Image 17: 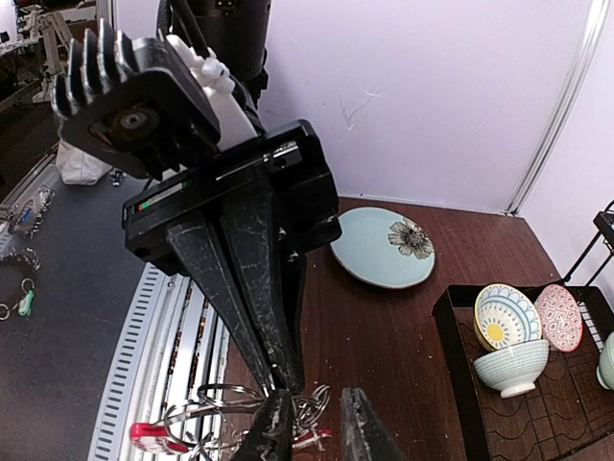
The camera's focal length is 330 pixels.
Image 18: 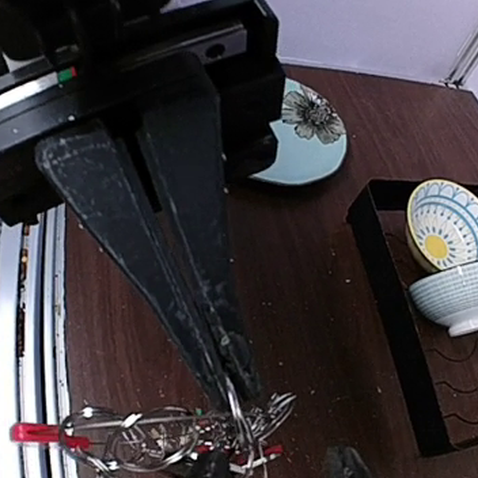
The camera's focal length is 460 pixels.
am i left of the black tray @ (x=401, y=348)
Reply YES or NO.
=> YES
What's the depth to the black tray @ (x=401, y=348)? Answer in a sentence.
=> Along the camera's viewing axis, the black tray @ (x=401, y=348) is 41.2 cm out.
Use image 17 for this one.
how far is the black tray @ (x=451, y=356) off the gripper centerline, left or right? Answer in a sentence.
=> The left/right gap between the gripper fingers and the black tray @ (x=451, y=356) measures 19.3 cm right.
